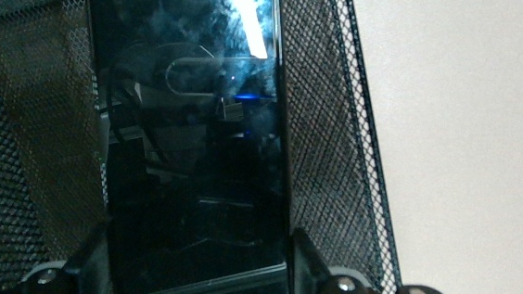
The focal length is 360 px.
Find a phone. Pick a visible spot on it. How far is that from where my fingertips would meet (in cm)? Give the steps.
Where the fingertips would meet: pixel (204, 237), depth ≈ 16.4 cm
Phone: pixel (184, 18), depth ≈ 11.9 cm
Forward = object depth − fingertip depth = 11.9 − 16.4 = -4.5 cm
Right of the fingertips ≈ -0.4 cm
Down from the fingertips ≈ -8.9 cm
Distance = √(forward² + right² + down²) = √((-4.5)² + (-0.4)² + (-8.9)²) = 10.0 cm
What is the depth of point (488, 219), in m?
0.228
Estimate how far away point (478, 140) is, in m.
0.223
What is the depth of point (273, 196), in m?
0.128
